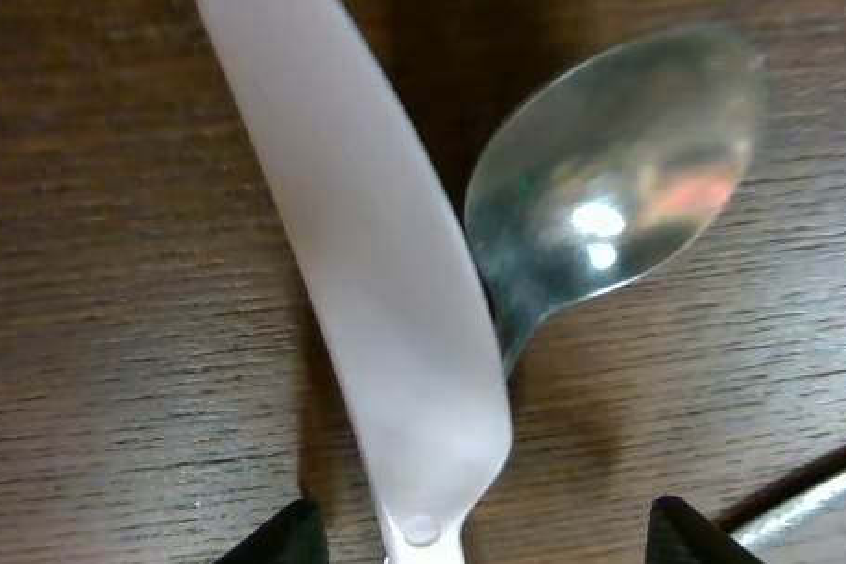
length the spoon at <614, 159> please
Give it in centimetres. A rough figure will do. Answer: approximately 4 centimetres
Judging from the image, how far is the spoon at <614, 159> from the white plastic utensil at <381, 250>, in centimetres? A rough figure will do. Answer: approximately 3 centimetres
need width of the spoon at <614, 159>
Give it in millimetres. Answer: approximately 25 millimetres
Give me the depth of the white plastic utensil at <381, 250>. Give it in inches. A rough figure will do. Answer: approximately 3 inches
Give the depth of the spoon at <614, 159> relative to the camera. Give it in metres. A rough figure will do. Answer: approximately 0.07 metres
